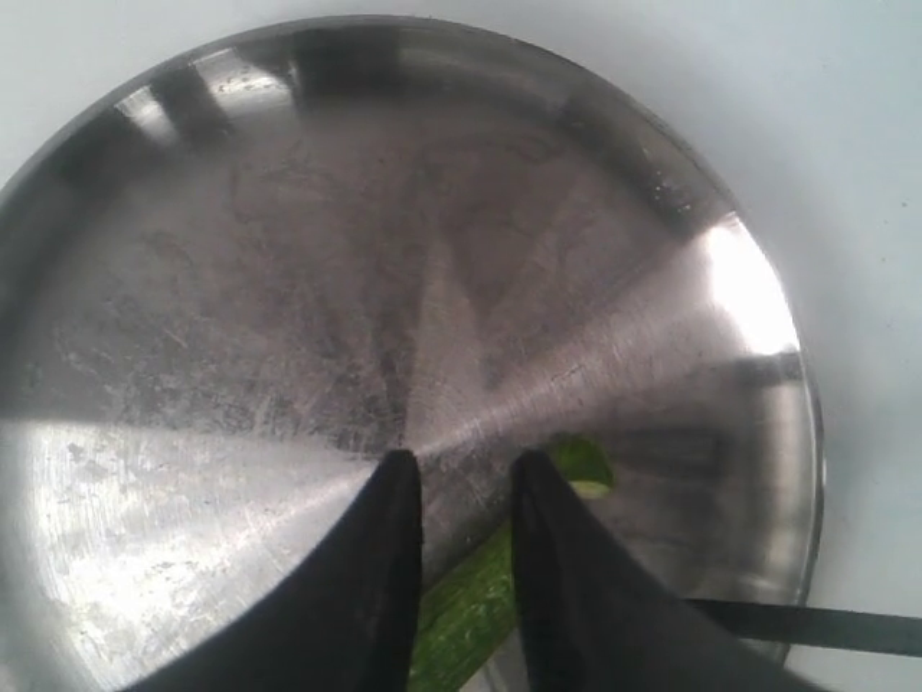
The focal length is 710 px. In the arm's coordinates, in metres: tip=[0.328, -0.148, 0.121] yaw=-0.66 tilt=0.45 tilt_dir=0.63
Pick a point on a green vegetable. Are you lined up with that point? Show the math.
Green vegetable: at (468, 609)
Going straight down, the gripper lands at: (423, 440)
Gap right in the picture ≈ 0.011 m
Gap up in the picture ≈ -0.040 m
Picture right, in the arm's axes = (cos(yaw), sin(yaw)) = (cos(-0.66), sin(-0.66)) = (0.790, -0.613)
Picture up, in the arm's axes = (-sin(yaw), cos(yaw)) = (0.613, 0.790)
Move = gap right × picture right + gap up × picture up = 0.011 × (0.790, -0.613) + (-0.040) × (0.613, 0.790) = (-0.016, -0.038) m
Goal = tip + move = (0.328, -0.148) + (-0.016, -0.038) = (0.312, -0.186) m
Distance to move = √((-0.016)² + (-0.038)²) = 0.041 m
Lined up (within 0.02 m)? 0.041 ≥ 0.02, so no
